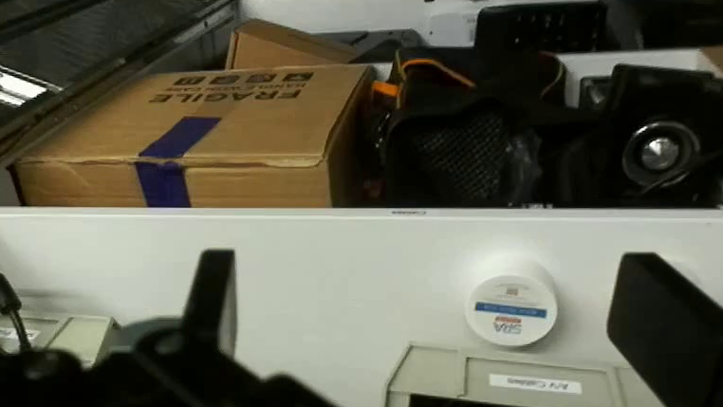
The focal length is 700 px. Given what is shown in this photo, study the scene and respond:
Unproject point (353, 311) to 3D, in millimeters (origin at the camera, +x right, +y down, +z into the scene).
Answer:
(-7, 86, 549)

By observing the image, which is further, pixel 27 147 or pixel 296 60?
pixel 296 60

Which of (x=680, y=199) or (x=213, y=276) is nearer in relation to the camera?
(x=213, y=276)

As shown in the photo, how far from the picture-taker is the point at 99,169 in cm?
66.5

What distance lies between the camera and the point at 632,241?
1.598ft

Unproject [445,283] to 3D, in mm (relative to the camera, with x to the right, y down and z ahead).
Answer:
(62, 60, 522)

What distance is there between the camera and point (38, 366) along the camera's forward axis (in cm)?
9.9

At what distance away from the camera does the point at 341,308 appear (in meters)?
0.550

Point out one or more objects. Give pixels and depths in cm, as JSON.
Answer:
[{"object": "white spool", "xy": [511, 310], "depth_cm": 49.6}]

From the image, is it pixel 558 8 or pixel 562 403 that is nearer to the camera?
pixel 562 403

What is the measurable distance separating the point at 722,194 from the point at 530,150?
182mm

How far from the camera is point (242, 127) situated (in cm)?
70.5

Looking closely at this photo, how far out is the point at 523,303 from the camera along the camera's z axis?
493 millimetres

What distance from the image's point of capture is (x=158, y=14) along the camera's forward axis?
44.44 inches

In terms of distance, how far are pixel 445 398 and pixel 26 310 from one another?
36.2cm

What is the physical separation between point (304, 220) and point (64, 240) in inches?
8.49

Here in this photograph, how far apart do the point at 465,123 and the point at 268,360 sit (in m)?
0.291

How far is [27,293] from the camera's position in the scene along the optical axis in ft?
1.953
